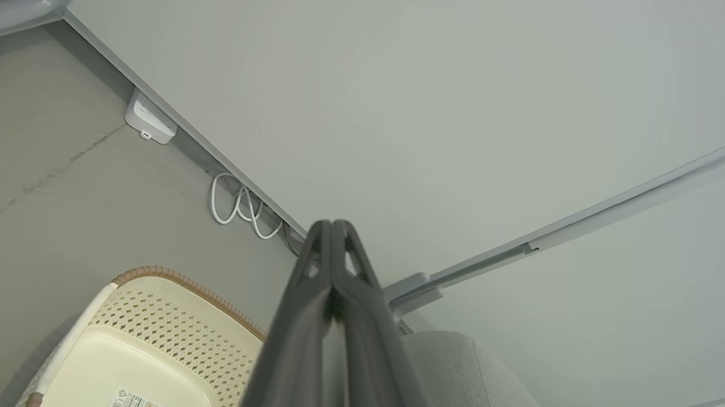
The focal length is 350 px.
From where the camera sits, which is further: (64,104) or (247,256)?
(247,256)

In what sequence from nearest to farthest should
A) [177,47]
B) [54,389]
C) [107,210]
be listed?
[54,389], [107,210], [177,47]

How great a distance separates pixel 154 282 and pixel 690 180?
0.999m

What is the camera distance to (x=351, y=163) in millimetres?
729

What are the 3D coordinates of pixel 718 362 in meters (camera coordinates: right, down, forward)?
(1.144, 0.511, 1.120)

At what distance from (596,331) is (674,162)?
1.854ft

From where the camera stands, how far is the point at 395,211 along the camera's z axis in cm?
80.6

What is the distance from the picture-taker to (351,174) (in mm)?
746

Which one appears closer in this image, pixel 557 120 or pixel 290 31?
pixel 290 31

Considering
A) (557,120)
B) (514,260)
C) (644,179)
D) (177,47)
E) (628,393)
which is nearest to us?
(177,47)

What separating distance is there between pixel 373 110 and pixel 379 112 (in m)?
0.011

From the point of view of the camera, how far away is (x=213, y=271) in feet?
2.139

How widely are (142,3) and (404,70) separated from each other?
454 mm

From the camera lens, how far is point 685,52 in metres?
0.591

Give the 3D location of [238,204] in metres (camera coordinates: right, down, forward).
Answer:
(-0.289, 0.002, 0.801)

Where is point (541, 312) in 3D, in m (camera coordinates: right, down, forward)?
(0.504, 0.309, 1.009)

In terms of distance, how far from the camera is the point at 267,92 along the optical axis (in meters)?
0.640

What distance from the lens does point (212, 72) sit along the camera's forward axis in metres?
0.616

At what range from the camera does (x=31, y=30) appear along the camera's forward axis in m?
0.561

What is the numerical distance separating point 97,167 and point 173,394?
384 millimetres

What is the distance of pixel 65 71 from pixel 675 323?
1.600 m

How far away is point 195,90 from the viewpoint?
637 millimetres

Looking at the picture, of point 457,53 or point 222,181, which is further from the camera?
point 222,181
